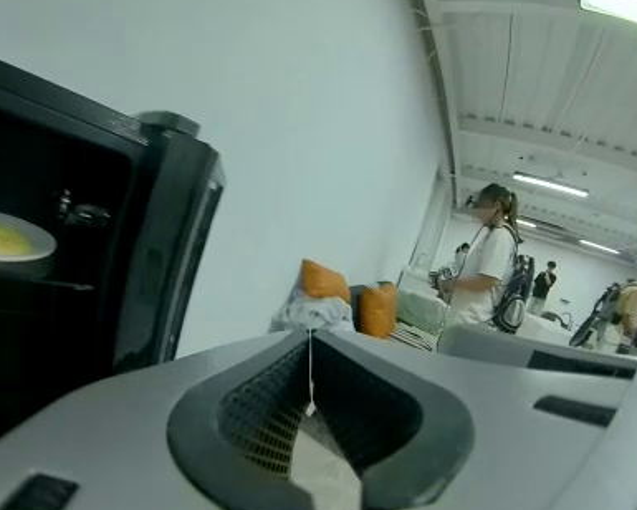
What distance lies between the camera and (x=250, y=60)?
547 mm

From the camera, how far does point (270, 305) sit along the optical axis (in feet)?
3.491

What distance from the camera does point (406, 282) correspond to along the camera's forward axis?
3.119 metres

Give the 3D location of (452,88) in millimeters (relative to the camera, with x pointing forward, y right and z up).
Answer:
(1954, 1348, 1576)

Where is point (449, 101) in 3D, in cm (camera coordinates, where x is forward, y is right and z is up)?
(217.3, 141.7, 156.8)

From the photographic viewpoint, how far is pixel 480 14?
1.131m

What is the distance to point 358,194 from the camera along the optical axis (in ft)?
4.530

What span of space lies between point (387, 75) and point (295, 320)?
141.4cm

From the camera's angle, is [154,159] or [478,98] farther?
[478,98]

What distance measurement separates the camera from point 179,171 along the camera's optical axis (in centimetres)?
18.5

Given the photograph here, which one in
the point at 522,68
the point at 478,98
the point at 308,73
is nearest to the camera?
the point at 308,73

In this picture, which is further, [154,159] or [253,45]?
[253,45]

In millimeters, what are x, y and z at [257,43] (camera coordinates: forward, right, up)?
(537, -171, 586)

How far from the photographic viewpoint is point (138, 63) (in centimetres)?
34.7

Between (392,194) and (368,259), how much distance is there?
0.544m

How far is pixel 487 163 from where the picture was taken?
11.869 feet

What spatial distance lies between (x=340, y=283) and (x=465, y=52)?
2.264 m

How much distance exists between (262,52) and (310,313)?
3.205 feet

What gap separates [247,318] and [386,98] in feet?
4.569

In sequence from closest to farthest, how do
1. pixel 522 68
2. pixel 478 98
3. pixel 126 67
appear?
pixel 126 67 → pixel 522 68 → pixel 478 98

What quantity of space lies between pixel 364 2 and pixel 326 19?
1.210 ft

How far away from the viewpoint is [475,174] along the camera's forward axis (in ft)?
13.474

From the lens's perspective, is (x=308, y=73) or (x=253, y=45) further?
(x=308, y=73)
